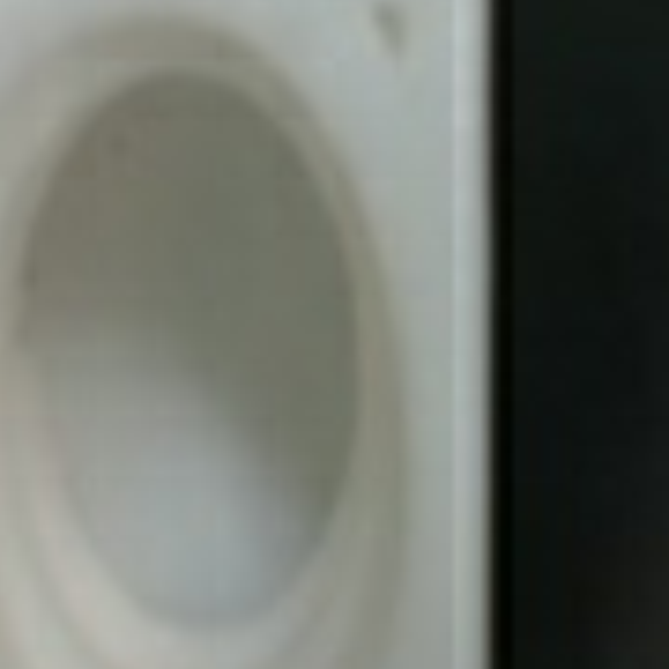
In camera coordinates, point <665, 553> has a depth of 0.09 metres.
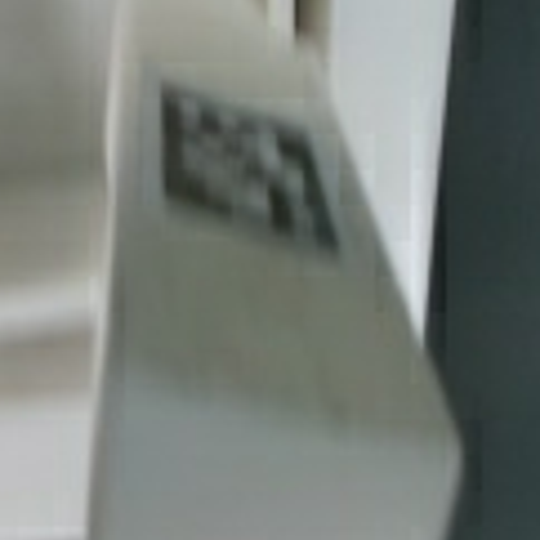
In camera coordinates, point <336, 488> has a depth of 0.07 metres.
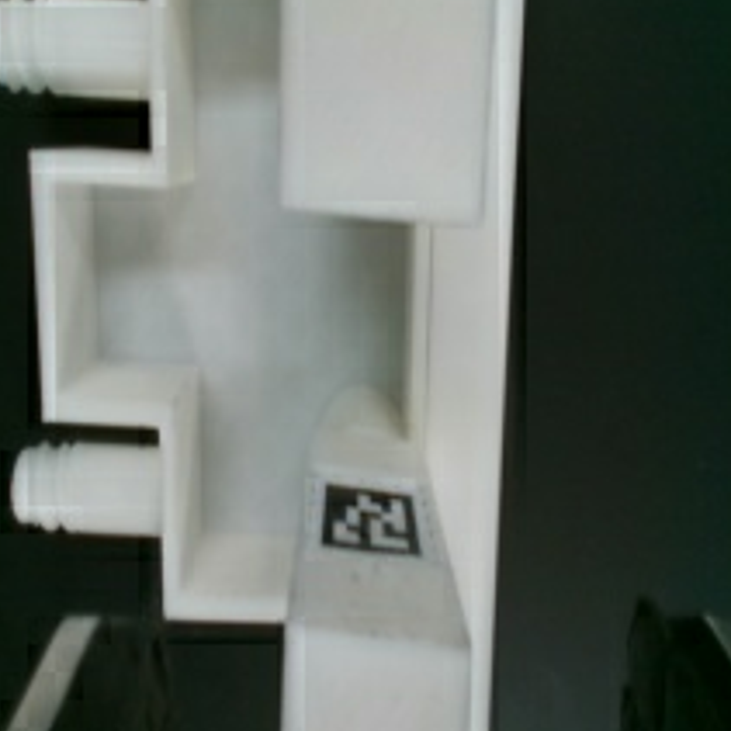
In camera coordinates, point <84, 116> has a depth of 0.17 metres.
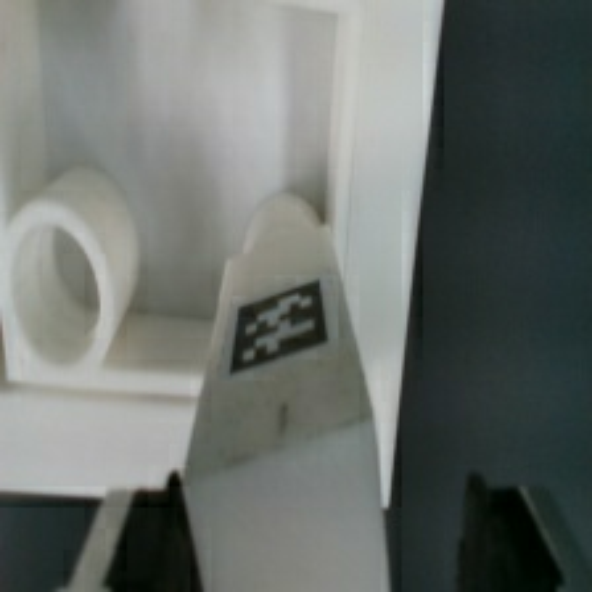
In camera coordinates, point <210, 442> has a depth of 0.08 metres.
